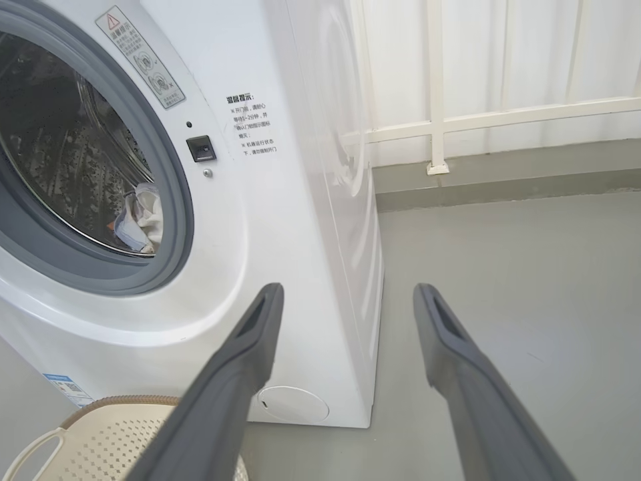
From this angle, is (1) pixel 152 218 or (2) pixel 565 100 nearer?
(1) pixel 152 218

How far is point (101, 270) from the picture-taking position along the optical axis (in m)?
0.44

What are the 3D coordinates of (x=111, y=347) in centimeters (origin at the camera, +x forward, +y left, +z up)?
(46.4, 28.9, -14.8)

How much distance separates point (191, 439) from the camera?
0.06 m

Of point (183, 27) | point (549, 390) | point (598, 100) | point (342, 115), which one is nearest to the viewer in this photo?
point (183, 27)

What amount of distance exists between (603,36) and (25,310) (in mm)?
1353

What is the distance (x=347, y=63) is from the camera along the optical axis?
0.46 meters

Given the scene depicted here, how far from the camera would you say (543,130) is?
96.9 centimetres

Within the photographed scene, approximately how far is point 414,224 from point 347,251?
605 millimetres

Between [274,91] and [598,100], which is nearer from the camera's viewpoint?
[274,91]

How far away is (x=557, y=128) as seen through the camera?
0.96 metres

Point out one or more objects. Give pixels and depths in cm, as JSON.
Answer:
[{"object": "white washer", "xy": [284, 201], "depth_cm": 28.1}, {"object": "pale wall", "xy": [519, 51], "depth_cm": 83.7}, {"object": "white rail", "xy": [579, 108], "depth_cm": 85.3}]

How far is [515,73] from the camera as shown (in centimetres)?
86.9

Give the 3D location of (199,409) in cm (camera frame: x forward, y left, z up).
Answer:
(6.2, 2.3, -3.2)

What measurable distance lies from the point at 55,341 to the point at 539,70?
122.9 cm

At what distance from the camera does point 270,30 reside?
0.707 ft

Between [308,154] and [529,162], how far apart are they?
37.69 inches

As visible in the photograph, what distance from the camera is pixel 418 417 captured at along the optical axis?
0.48 meters
